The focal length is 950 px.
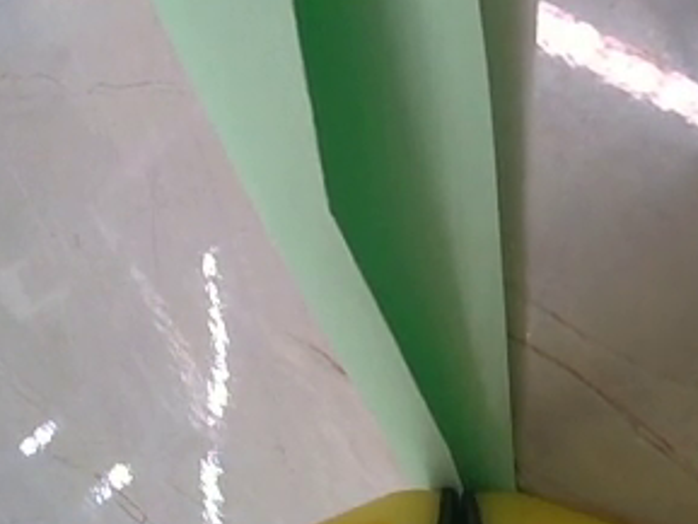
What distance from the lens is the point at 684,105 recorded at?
5.9 centimetres

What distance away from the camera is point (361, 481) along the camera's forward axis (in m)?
0.108

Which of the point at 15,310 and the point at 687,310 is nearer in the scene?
the point at 687,310

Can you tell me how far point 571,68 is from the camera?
0.064 meters

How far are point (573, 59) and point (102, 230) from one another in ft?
0.256

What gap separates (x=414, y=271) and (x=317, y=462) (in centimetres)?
3.8

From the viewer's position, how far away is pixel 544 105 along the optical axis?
0.067m

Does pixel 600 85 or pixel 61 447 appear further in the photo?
pixel 61 447

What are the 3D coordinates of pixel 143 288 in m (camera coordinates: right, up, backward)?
(-0.026, -0.003, -0.124)

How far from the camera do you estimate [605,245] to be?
6.9cm

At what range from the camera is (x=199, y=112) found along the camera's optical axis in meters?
0.098

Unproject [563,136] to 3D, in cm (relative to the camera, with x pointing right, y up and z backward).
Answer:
(1.6, 0.9, -6.7)

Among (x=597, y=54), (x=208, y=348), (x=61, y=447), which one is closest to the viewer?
(x=597, y=54)

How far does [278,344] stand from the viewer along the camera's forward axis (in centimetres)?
10.8

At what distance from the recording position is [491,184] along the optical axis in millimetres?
74

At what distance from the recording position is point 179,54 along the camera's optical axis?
3.77 inches

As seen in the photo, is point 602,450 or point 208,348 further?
point 208,348

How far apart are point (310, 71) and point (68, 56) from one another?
0.042m

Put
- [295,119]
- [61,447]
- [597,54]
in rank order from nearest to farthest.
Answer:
[597,54]
[295,119]
[61,447]

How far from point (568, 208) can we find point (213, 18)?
39 millimetres

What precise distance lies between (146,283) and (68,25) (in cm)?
3.3

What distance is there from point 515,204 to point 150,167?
0.051 metres

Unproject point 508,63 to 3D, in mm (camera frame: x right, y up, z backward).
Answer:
(12, 15, -68)
